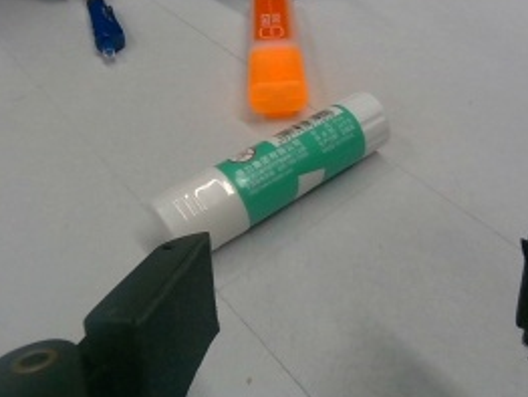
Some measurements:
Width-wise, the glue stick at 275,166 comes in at 0.024 m.
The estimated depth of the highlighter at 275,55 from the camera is 0.209 m.
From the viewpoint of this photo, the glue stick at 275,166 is 0.156 m away.
